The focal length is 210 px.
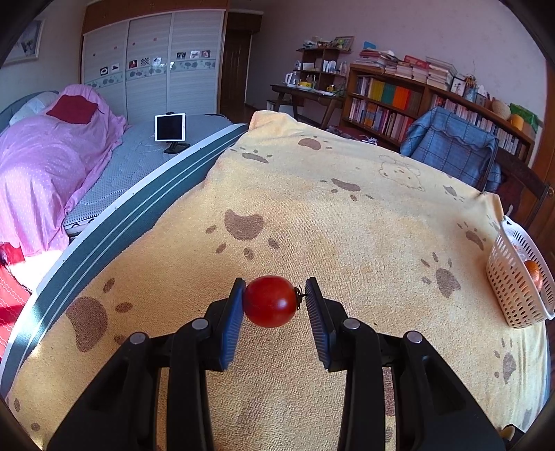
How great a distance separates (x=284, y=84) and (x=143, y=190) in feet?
8.200

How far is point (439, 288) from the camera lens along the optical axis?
0.171 m

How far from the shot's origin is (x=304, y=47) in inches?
78.82

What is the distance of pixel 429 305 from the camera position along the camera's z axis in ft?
0.515

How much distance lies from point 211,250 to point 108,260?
0.366 ft

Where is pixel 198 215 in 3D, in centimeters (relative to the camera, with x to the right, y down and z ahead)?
(-7.6, -1.3, 20.3)

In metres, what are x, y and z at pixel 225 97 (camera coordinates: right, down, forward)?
(-1.101, -2.896, 3.976)

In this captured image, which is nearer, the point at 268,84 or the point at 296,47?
the point at 296,47

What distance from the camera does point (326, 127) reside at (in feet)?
5.802

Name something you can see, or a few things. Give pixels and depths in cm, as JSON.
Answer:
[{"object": "yellow paw-print towel", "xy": [347, 222], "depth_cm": 22.6}, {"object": "small red tomato", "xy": [270, 301], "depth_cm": 10.2}]

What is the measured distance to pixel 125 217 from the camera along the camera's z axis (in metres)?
0.207

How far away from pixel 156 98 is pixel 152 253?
358.5 centimetres

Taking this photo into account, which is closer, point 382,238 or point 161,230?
point 161,230

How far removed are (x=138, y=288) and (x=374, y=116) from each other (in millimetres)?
1935

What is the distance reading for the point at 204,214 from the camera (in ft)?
0.677

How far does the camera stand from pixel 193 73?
248.9 cm

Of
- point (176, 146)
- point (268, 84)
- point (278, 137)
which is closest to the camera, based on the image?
point (278, 137)

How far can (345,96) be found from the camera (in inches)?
64.09
